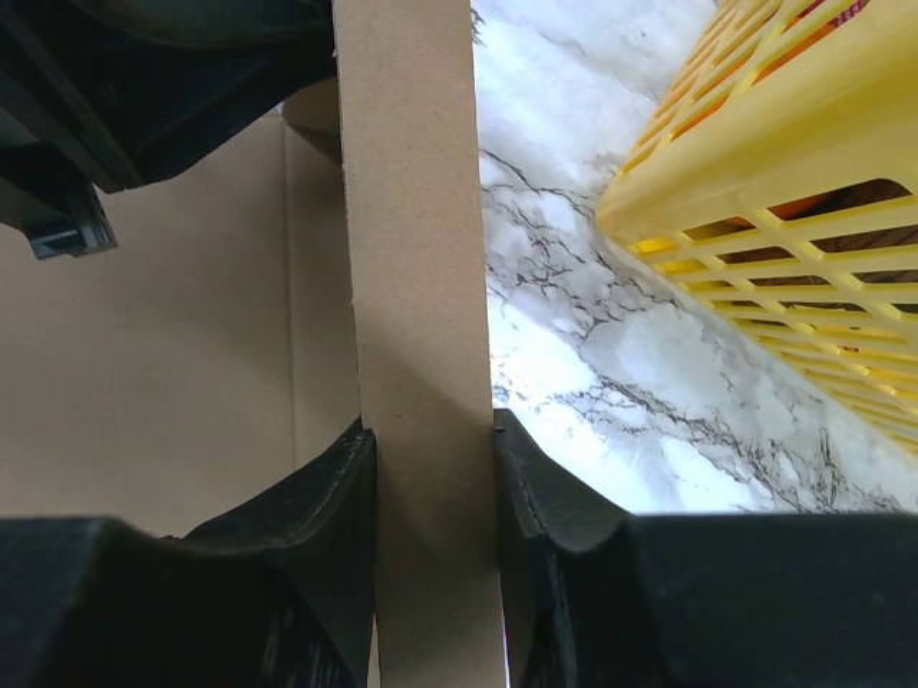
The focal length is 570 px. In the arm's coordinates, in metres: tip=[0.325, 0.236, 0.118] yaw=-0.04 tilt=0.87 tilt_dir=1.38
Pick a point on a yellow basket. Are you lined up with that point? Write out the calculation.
Yellow basket: at (792, 103)
Where the gripper would land if lowered vertically: (439, 421)
Error right in the image ≈ 0.067 m
Error up in the image ≈ 0.069 m
Image right, in the arm's axes = (cos(yaw), sin(yaw)) = (cos(-0.04), sin(-0.04)) = (0.999, -0.040)
Image up, in the arm's axes = (-sin(yaw), cos(yaw)) = (0.040, 0.999)
Move = error right · image right + error up · image up = 0.067 · (0.999, -0.040) + 0.069 · (0.040, 0.999) = (0.070, 0.066) m
Goal = tip + move = (0.325, 0.236) + (0.070, 0.066) = (0.395, 0.302) m
Length of the move = √(0.070² + 0.066²) = 0.096 m
Lined up (within 0.02 m)? 0.096 ≥ 0.02, so no
